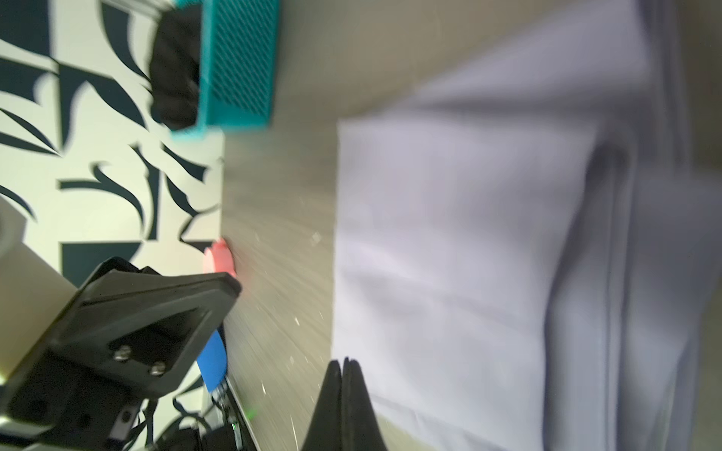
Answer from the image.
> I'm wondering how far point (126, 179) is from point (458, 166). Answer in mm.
701 mm.
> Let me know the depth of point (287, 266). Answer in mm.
366 mm.
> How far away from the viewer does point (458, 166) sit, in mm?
181 mm.
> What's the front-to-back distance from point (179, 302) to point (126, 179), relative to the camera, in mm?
416 mm.
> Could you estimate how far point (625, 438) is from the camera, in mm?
125 mm.
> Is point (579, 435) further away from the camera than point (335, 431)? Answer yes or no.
Yes.
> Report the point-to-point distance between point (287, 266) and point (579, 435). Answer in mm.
321 mm.
